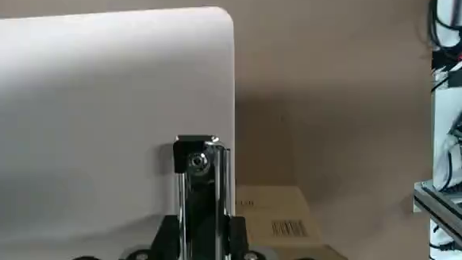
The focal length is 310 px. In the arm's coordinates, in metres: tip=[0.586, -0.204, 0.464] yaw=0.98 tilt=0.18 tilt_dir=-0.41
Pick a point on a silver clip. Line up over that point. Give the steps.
Silver clip: pixel (198, 200)
Where the gripper would land: (205, 232)
Offset right in the picture ≈ -0.002 m
Offset up in the picture ≈ 0.021 m
Picture right, in the arm's axes = (cos(yaw), sin(yaw)) = (cos(0.98), sin(0.98)) = (0.557, 0.830)
Picture up, in the arm's axes = (-sin(yaw), cos(yaw)) = (-0.830, 0.557)
Move = offset right * picture right + offset up * picture up = -0.002 * (0.557, 0.830) + 0.021 * (-0.830, 0.557) = (-0.019, 0.010) m
Target = tip + move = (0.586, -0.204) + (-0.019, 0.010) = (0.567, -0.194) m
Length of the move = sqrt((-0.019)^2 + 0.010^2) = 0.021 m
Lined up before the move (within 0.02 m)? 0.021 >= 0.02, so no
